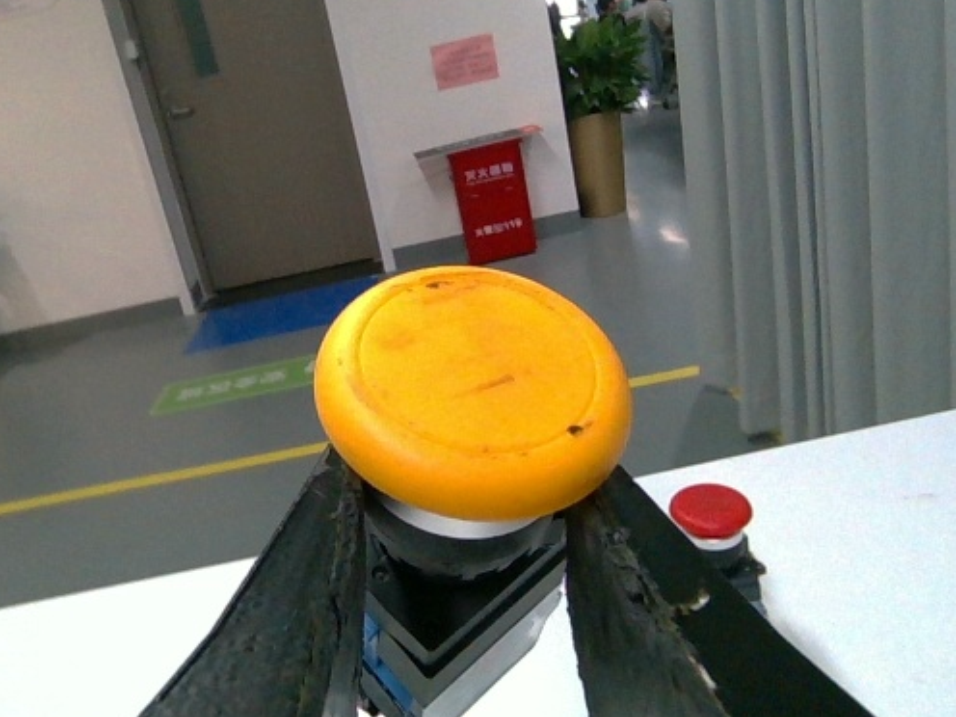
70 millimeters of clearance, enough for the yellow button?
Yes
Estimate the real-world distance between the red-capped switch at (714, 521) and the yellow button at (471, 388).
340 millimeters
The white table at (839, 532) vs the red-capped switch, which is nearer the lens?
The red-capped switch
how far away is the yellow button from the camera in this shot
84 millimeters
